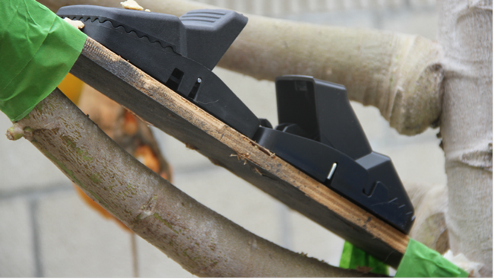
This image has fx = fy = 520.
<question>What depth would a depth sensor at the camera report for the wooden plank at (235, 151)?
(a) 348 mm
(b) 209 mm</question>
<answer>(a)</answer>
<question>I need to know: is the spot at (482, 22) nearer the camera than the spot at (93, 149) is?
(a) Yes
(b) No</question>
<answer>(b)</answer>
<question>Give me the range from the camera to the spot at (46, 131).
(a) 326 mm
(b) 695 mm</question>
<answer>(a)</answer>
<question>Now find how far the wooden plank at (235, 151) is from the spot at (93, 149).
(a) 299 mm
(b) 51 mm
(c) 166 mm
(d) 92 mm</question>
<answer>(d)</answer>
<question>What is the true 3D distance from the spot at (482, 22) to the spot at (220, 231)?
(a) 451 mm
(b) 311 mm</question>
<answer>(b)</answer>
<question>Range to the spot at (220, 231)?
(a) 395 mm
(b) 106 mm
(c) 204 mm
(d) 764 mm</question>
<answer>(a)</answer>
